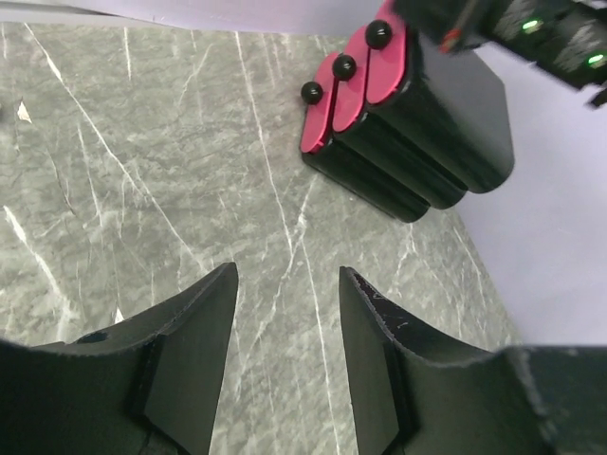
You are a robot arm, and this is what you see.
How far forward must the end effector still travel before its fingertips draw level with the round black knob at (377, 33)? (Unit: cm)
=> 33.9 centimeters.
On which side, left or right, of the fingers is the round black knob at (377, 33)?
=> Right.
